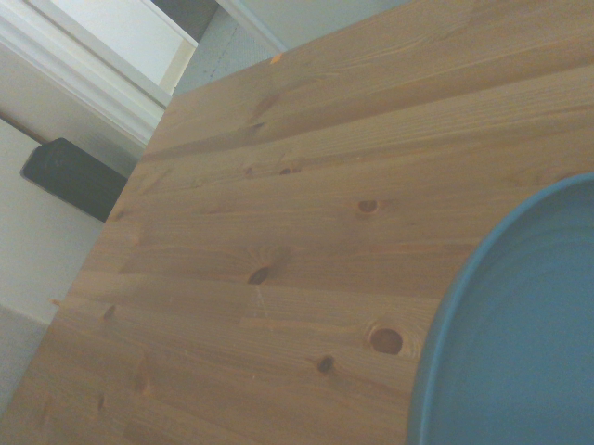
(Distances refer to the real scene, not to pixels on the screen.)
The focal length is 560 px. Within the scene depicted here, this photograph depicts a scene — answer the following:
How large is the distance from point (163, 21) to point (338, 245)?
3.261 m

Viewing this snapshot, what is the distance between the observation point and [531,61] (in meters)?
0.470

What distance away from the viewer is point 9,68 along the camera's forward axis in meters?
1.930

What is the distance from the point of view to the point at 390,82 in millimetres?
595

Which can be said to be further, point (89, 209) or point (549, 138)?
point (89, 209)

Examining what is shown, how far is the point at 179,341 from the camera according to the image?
0.619m

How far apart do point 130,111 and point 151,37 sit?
1480mm

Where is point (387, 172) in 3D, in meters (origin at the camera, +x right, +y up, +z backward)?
(0.084, 0.046, -0.525)

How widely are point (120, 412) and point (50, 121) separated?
6.084 feet

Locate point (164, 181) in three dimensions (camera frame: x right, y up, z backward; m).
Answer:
(-0.208, 0.064, -0.882)

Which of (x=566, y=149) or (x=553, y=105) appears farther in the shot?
(x=553, y=105)

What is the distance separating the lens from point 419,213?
1.538ft

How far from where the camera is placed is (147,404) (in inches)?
23.58

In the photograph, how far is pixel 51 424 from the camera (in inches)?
28.61

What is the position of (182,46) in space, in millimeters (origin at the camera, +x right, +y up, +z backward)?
(-720, 1096, -3530)

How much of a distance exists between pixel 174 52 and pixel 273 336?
3.251 meters

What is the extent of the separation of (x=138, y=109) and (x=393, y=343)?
185.7 cm

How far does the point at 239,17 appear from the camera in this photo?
4.078 feet

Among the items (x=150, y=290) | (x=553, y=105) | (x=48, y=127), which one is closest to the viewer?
(x=553, y=105)

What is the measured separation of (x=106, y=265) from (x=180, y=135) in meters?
0.243

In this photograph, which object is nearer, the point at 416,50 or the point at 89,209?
the point at 416,50

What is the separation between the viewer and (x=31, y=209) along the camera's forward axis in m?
2.230

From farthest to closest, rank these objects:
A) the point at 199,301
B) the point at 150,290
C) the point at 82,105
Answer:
1. the point at 82,105
2. the point at 150,290
3. the point at 199,301
